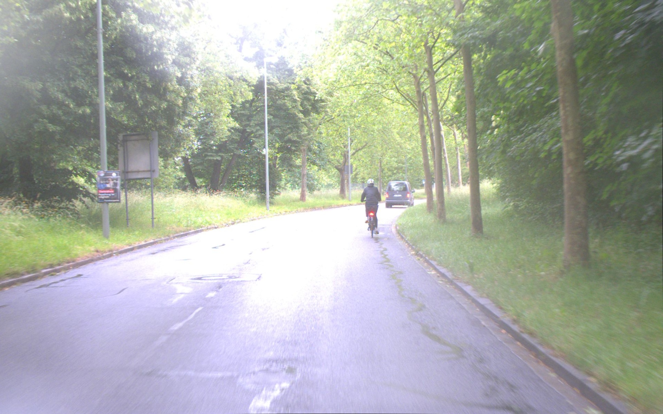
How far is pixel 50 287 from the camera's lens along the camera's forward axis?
1950 centimetres

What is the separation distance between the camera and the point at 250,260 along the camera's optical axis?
24.9m

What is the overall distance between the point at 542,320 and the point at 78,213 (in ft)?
97.7

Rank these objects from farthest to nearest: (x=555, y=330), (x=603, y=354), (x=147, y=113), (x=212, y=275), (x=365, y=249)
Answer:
1. (x=147, y=113)
2. (x=365, y=249)
3. (x=212, y=275)
4. (x=555, y=330)
5. (x=603, y=354)

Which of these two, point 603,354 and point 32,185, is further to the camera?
point 32,185

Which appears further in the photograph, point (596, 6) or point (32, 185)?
point (32, 185)

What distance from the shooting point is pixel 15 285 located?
18944 mm

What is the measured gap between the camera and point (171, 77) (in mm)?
37670

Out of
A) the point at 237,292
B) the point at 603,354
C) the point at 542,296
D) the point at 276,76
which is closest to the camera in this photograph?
the point at 603,354

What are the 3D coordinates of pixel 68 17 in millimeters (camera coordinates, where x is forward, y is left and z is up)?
(35318, 7799, 5489)

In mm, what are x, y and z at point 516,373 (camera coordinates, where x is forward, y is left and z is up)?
(9879, -1559, -1413)

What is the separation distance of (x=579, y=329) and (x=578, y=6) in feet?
21.0

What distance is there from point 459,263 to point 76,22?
62.6 feet

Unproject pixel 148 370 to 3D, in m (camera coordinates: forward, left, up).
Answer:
(10.09, 1.55, -1.42)

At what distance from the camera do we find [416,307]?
1528 cm

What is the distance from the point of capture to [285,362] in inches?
410

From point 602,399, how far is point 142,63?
33260 mm

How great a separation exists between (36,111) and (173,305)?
2148 cm

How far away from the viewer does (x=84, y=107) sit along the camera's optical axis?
35960mm

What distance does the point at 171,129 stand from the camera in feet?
133

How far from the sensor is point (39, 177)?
39.9 m

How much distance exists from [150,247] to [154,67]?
807cm

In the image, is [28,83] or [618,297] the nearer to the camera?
[618,297]
